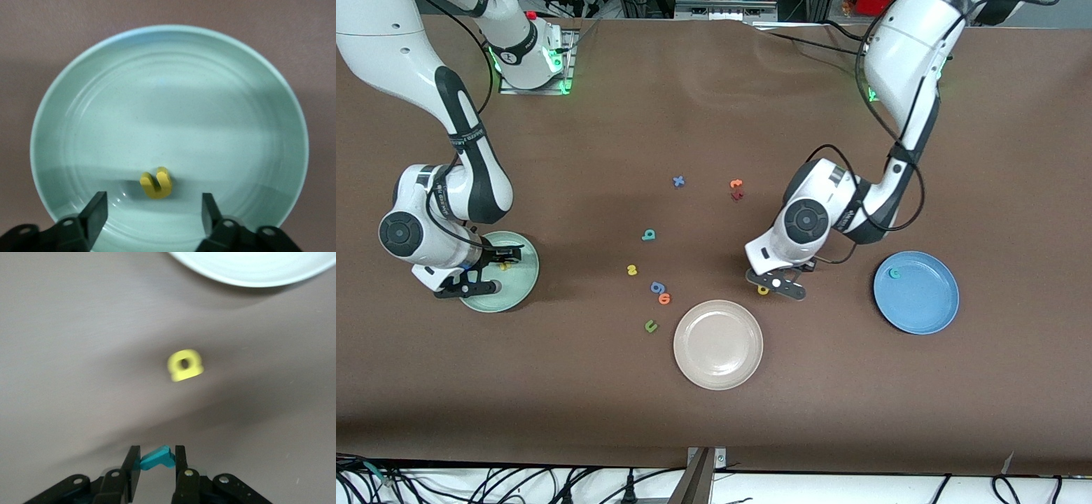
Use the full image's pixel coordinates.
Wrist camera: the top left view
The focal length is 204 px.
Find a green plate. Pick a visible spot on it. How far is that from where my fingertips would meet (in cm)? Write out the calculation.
Where the fingertips would meet: pixel (155, 200), depth: about 16.4 cm
Green plate: pixel (58, 105), depth: about 13.9 cm
Ahead = object depth - fingertip depth = 13.9 - 16.4 = -2.5 cm
Right of the fingertips: about -6.6 cm
Down from the fingertips: about -7.5 cm
Straight-line distance = sqrt(ahead^2 + right^2 + down^2) = sqrt((-2.5)^2 + (-6.6)^2 + (-7.5)^2) = 10.3 cm
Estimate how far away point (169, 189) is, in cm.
16.9
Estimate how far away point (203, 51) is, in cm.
13.6
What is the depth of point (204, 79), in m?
0.146
